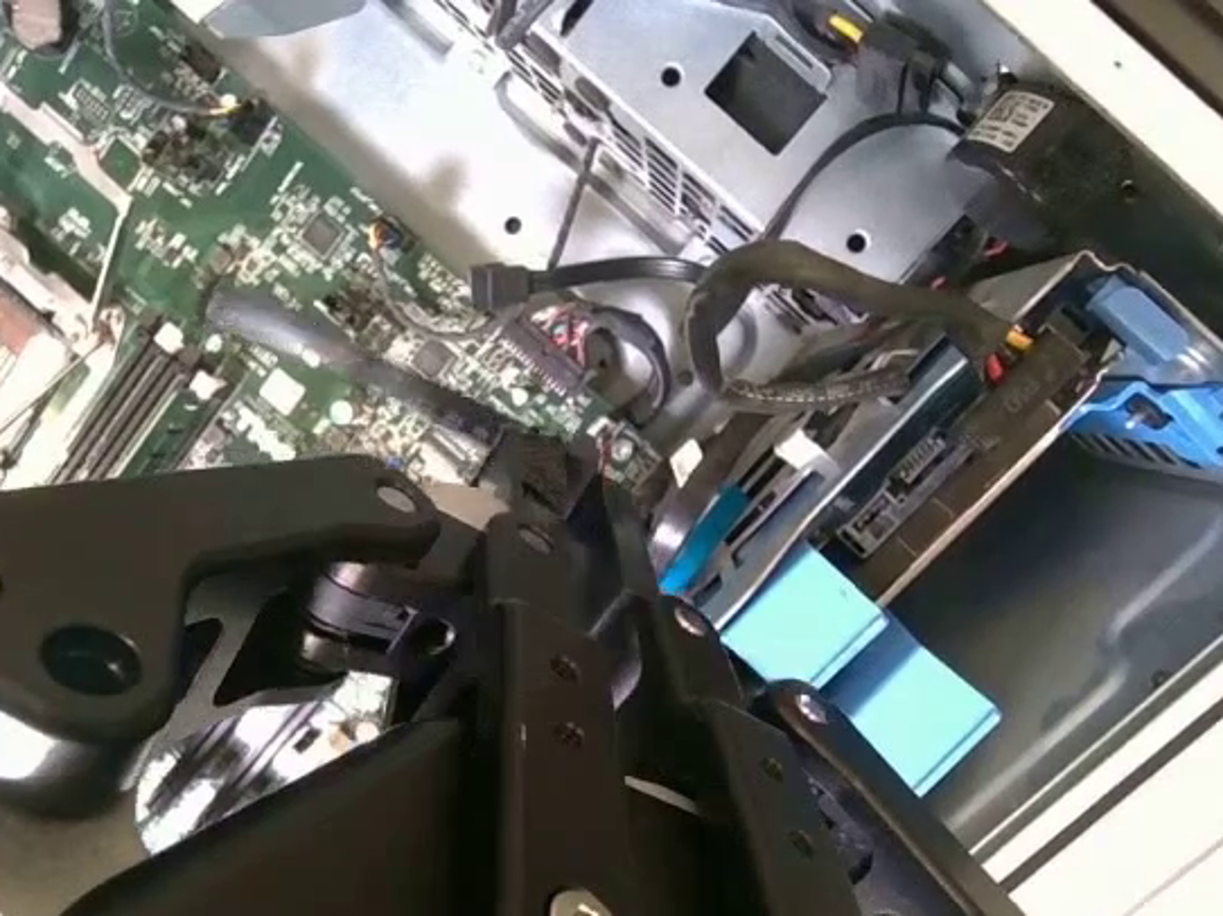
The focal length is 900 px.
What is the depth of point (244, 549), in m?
0.088
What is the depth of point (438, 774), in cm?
8.1
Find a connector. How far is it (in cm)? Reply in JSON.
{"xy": [502, 287], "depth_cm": 28.4}
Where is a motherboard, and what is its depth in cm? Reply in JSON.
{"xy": [25, 231], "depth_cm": 32.8}
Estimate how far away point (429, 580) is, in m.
0.111
